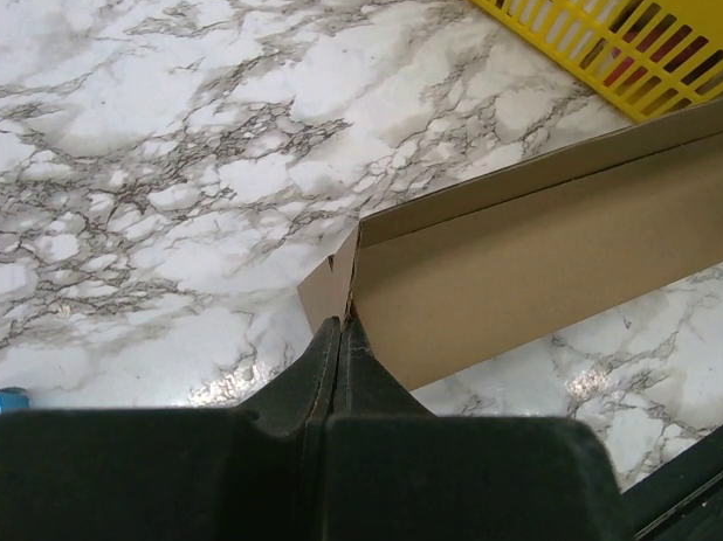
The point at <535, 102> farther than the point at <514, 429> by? 0.420m
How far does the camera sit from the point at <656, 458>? 0.364m
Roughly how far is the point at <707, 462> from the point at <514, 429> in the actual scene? 0.459m
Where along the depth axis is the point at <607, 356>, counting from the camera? 0.384m
